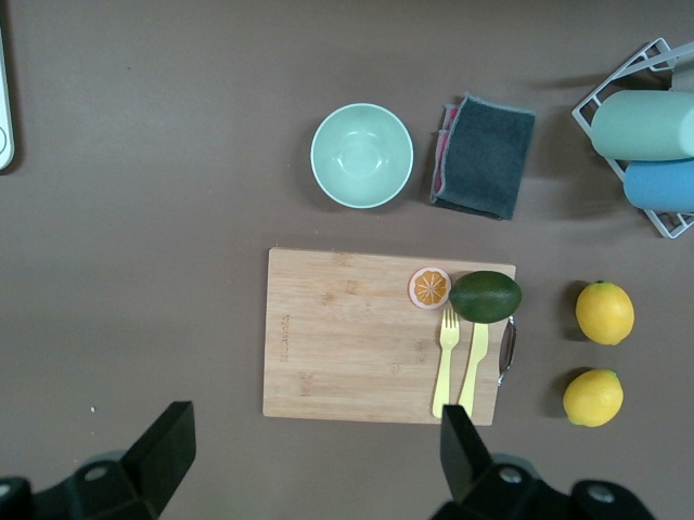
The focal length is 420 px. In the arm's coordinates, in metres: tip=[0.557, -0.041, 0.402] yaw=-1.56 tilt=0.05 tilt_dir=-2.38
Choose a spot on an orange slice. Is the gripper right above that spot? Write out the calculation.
Orange slice: at (429, 284)
Going straight down, the gripper lands at: (328, 261)
Error right in the image ≈ 0.134 m
Error up in the image ≈ -0.032 m
Image right, in the arm's axes = (cos(yaw), sin(yaw)) = (cos(-1.56), sin(-1.56)) = (0.011, -1.000)
Image up, in the arm's axes = (-sin(yaw), cos(yaw)) = (1.000, 0.011)
Move = error right × image right + error up × image up = 0.134 × (0.011, -1.000) + (-0.032) × (1.000, 0.011) = (-0.031, -0.134) m
Goal = tip + move = (0.557, -0.041) + (-0.031, -0.134) = (0.526, -0.175) m
Length of the move = √((-0.031)² + (-0.134)²) = 0.138 m
Lined up (within 0.02 m)? 0.138 ≥ 0.02, so no
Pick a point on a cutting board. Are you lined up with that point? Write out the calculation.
Cutting board: at (352, 352)
Going straight down, the gripper lands at: (328, 261)
Error right in the image ≈ 0.031 m
Error up in the image ≈ -0.127 m
Image right, in the arm's axes = (cos(yaw), sin(yaw)) = (cos(-1.56), sin(-1.56)) = (0.011, -1.000)
Image up, in the arm's axes = (-sin(yaw), cos(yaw)) = (1.000, 0.011)
Move = error right × image right + error up × image up = 0.031 × (0.011, -1.000) + (-0.127) × (1.000, 0.011) = (-0.127, -0.032) m
Goal = tip + move = (0.557, -0.041) + (-0.127, -0.032) = (0.430, -0.073) m
Length of the move = √((-0.127)² + (-0.032)²) = 0.131 m
Lined up (within 0.02 m)? 0.131 ≥ 0.02, so no
